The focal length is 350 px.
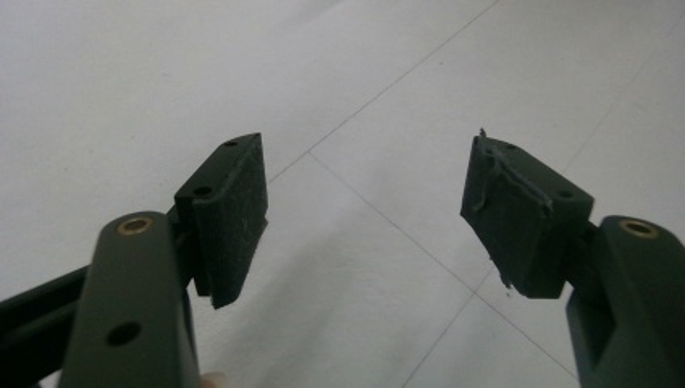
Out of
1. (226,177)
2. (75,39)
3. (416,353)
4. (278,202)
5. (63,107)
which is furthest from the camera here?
(75,39)

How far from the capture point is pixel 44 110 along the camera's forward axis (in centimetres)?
16.8

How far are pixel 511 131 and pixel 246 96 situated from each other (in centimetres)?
13.3

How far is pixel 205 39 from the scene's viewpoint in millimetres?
197

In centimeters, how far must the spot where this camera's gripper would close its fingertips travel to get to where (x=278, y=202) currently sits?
5.3

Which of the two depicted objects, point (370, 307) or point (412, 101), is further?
point (412, 101)

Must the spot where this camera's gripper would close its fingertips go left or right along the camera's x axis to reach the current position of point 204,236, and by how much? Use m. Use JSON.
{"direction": "left", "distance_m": 0.036}

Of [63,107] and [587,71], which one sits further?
[587,71]

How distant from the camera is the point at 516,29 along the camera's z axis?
0.210 metres

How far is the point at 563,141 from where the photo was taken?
0.558 ft

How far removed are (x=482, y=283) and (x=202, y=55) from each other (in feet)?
0.589

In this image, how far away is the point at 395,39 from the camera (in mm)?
202

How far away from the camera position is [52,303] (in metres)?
0.068

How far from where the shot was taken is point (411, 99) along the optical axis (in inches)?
7.08

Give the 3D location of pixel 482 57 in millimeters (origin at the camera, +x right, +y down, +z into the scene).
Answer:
(79, -77, 197)

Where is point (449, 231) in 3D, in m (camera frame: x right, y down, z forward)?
(0.044, 0.016, 0.145)

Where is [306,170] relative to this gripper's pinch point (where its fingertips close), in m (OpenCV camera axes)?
(-0.021, -0.006, 0.049)

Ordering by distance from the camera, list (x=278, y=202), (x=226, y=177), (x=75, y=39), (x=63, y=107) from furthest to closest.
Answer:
1. (x=75, y=39)
2. (x=63, y=107)
3. (x=278, y=202)
4. (x=226, y=177)

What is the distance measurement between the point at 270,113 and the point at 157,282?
0.123 metres

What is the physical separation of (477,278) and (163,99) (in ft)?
0.549

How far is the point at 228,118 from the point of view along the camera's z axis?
6.69 inches

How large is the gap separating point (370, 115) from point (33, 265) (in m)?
0.153

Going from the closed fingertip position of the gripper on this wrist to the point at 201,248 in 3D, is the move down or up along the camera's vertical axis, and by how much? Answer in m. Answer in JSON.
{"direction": "down", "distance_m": 0.017}

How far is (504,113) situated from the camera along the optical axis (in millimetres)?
177

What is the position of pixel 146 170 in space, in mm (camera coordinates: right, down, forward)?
(-87, -10, 154)

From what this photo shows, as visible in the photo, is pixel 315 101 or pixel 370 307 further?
pixel 315 101

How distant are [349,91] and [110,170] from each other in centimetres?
11.7
